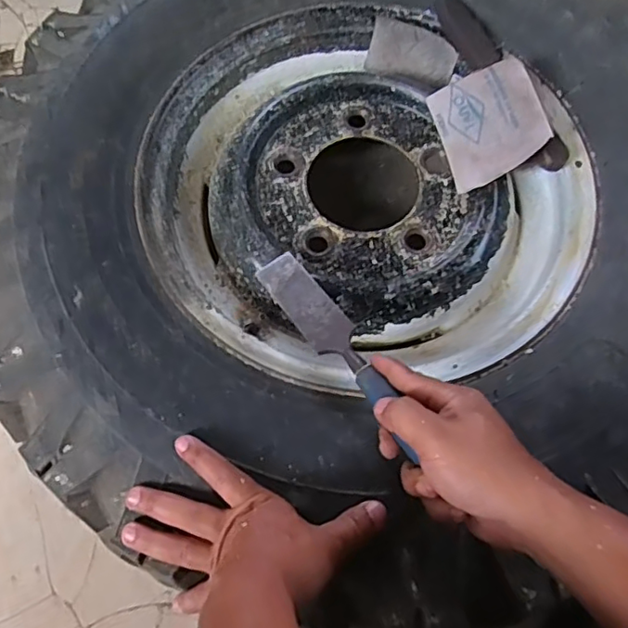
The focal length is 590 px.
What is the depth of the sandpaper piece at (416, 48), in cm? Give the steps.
Edge pixels: (370, 42), (454, 68)
Actual size ≈ 10.0 cm
Size in pixels = √((454 − 370)² + (68 − 42)²) = 88 px
Distance from the camera = focal length × actual size / size in pixels = 590 × 10.0 / 88 = 67.0 cm
